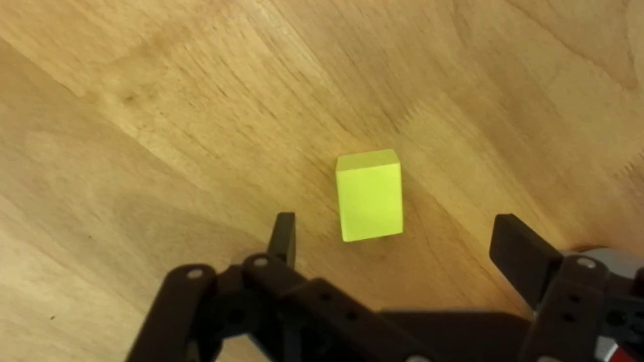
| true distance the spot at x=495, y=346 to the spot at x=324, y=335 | 3.9 centimeters |
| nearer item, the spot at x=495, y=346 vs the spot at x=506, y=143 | The spot at x=495, y=346 |
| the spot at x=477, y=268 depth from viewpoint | 21.5 centimeters |
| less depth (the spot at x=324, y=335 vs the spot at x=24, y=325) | The spot at x=324, y=335 |
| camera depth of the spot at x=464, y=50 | 17.5 centimeters |
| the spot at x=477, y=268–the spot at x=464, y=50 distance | 12.2 centimeters |
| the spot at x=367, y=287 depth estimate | 20.9 centimeters |
